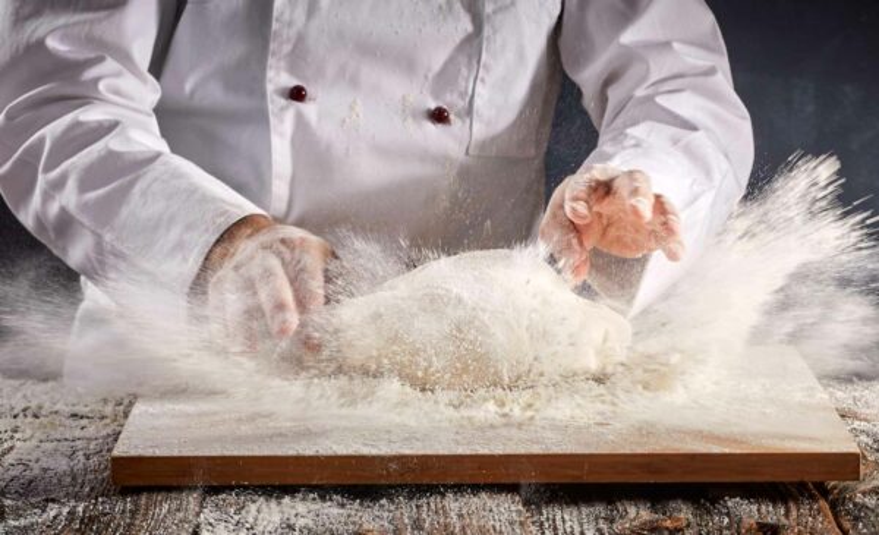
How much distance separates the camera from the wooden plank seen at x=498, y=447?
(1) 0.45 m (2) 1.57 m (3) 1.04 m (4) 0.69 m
2
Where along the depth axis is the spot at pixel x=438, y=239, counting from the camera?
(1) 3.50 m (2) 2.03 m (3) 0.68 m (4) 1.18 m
2
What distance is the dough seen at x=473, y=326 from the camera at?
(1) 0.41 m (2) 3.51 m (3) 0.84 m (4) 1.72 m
4
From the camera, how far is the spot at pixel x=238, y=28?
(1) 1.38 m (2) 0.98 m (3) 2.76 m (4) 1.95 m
4
